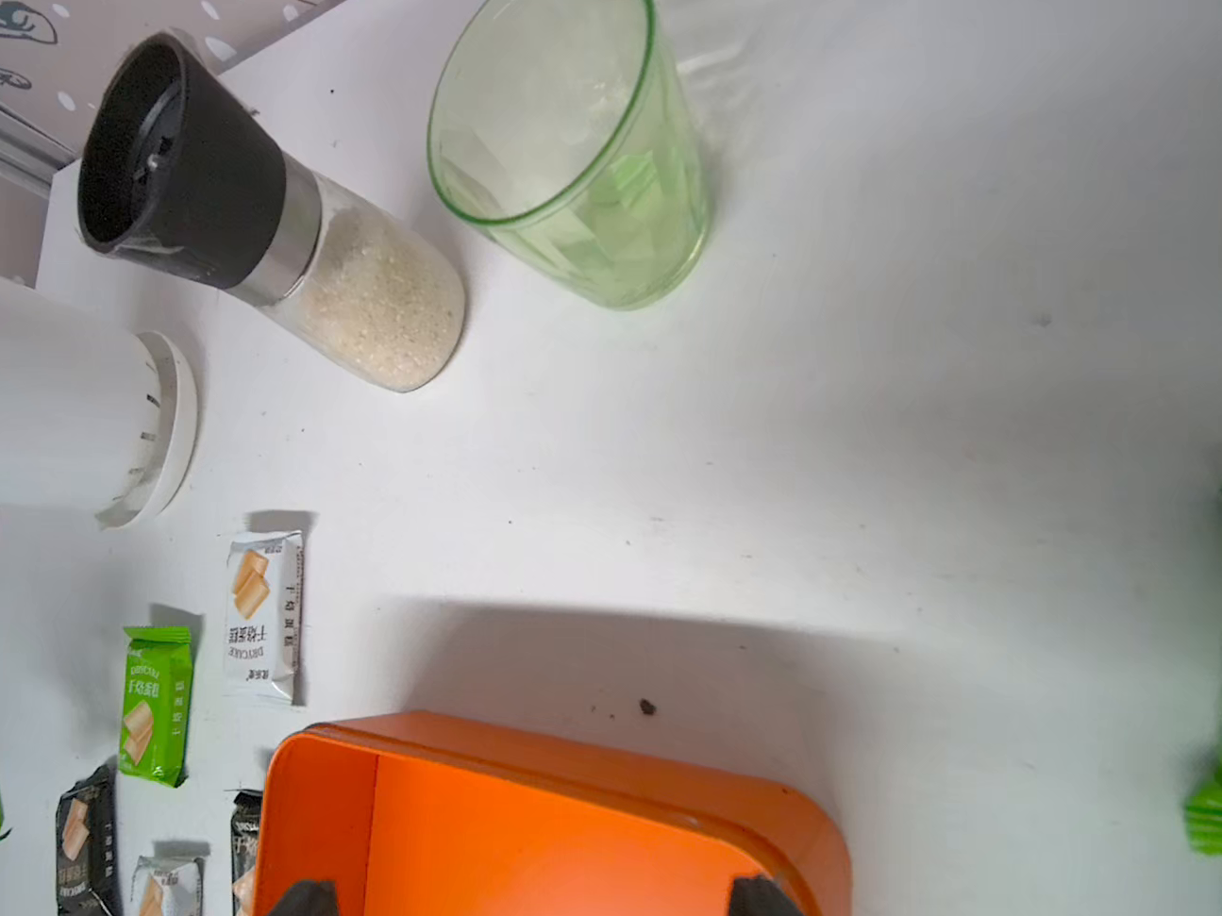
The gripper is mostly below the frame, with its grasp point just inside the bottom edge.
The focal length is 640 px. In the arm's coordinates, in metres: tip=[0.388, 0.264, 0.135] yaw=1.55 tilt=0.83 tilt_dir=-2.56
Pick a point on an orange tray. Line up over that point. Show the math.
Orange tray: at (533, 867)
Spot straight below the gripper: (681, 823)
Gap right in the picture ~ -0.072 m
Gap up in the picture ~ -0.030 m
Picture right, in the arm's axes = (cos(yaw), sin(yaw)) = (cos(1.55), sin(1.55)) = (0.021, 1.000)
Picture up, in the arm's axes = (-sin(yaw), cos(yaw)) = (-1.000, 0.021)
Move = gap right * picture right + gap up * picture up = -0.072 * (0.021, 1.000) + (-0.030) * (-1.000, 0.021) = (0.028, -0.073) m
Target = tip + move = (0.388, 0.264) + (0.028, -0.073) = (0.416, 0.191) m
Length of the move = sqrt(0.028**2 + (-0.073)**2) = 0.078 m
Lined up before moving (within 0.02 m)? 0.078 >= 0.02, so no
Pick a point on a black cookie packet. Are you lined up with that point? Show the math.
Black cookie packet: at (86, 891)
Spot straight below the gripper: (681, 823)
Gap right in the picture ~ -0.364 m
Gap up in the picture ~ -0.082 m
Picture right, in the arm's axes = (cos(yaw), sin(yaw)) = (cos(1.55), sin(1.55)) = (0.021, 1.000)
Picture up, in the arm's axes = (-sin(yaw), cos(yaw)) = (-1.000, 0.021)
Move = gap right * picture right + gap up * picture up = -0.364 * (0.021, 1.000) + (-0.082) * (-1.000, 0.021) = (0.074, -0.366) m
Target = tip + move = (0.388, 0.264) + (0.074, -0.366) = (0.462, -0.102) m
Length of the move = sqrt(0.074**2 + (-0.366)**2) = 0.373 m
Lined up (within 0.02 m)? 0.373 >= 0.02, so no
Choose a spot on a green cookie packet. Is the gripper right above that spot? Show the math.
Green cookie packet: at (156, 693)
Spot straight below the gripper: (681, 823)
Gap right in the picture ~ -0.304 m
Gap up in the picture ~ 0.023 m
Picture right, in the arm's axes = (cos(yaw), sin(yaw)) = (cos(1.55), sin(1.55)) = (0.021, 1.000)
Picture up, in the arm's axes = (-sin(yaw), cos(yaw)) = (-1.000, 0.021)
Move = gap right * picture right + gap up * picture up = -0.304 * (0.021, 1.000) + 0.023 * (-1.000, 0.021) = (-0.029, -0.304) m
Target = tip + move = (0.388, 0.264) + (-0.029, -0.304) = (0.359, -0.040) m
Length of the move = sqrt((-0.029)**2 + (-0.304)**2) = 0.305 m
Lined up (within 0.02 m)? 0.305 >= 0.02, so no
